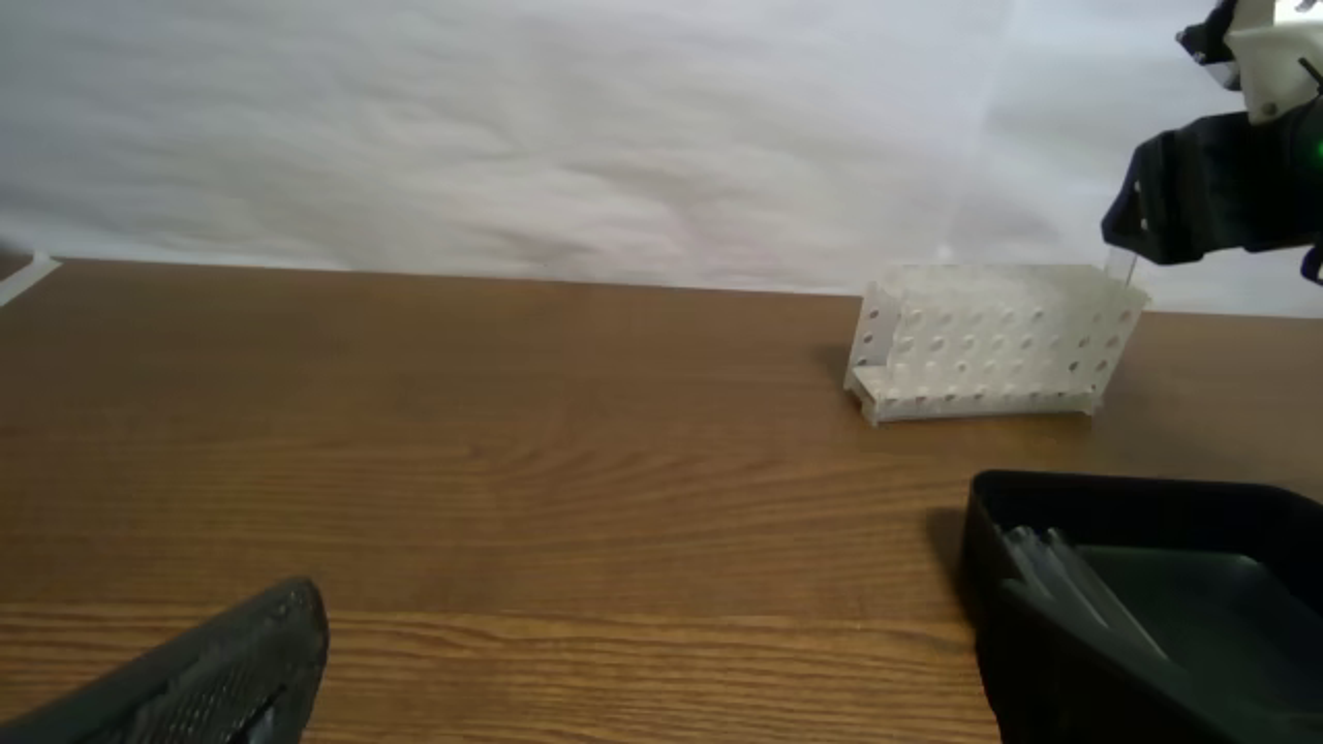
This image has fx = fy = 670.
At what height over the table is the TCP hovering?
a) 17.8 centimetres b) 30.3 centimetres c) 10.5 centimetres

a) 17.8 centimetres

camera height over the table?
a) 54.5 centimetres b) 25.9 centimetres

b) 25.9 centimetres

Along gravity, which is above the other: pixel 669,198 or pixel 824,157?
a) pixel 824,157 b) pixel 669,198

a) pixel 824,157

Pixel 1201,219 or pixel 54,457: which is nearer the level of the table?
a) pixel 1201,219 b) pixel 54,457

b) pixel 54,457

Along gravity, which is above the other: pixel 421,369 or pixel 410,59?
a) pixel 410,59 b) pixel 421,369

a) pixel 410,59

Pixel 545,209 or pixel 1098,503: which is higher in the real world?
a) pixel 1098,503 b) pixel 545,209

b) pixel 545,209

